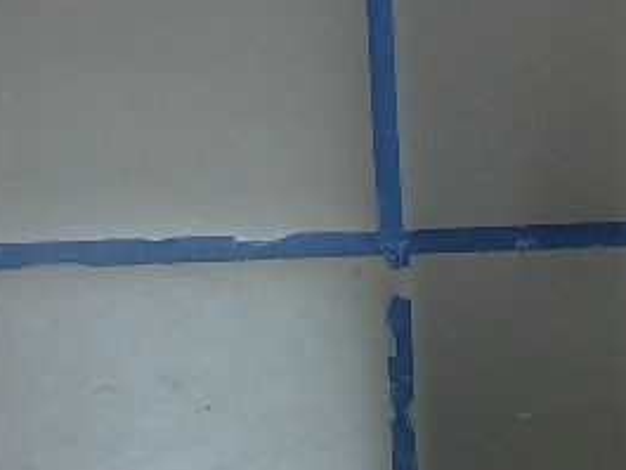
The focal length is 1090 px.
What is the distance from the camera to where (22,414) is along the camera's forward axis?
458mm

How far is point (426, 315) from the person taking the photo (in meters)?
0.442

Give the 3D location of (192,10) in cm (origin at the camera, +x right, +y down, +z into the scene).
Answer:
(-4.5, -8.5, 43.8)

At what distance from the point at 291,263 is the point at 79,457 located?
118 mm

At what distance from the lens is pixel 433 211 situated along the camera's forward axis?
1.437ft

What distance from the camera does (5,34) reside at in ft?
1.456

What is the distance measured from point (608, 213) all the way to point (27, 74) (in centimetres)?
23.2

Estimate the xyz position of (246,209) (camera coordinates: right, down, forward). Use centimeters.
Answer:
(-2.5, -1.0, 44.3)

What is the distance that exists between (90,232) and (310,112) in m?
0.098

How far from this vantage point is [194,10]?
43.8cm

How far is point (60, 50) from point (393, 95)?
127 millimetres

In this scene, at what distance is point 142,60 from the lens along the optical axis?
0.441m

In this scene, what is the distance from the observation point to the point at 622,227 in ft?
1.420

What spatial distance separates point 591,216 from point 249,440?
167mm

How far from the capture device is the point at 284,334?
447mm

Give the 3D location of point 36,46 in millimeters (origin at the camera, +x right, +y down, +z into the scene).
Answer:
(-103, -71, 443)

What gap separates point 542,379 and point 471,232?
6.8 cm

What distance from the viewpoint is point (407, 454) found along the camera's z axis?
449mm
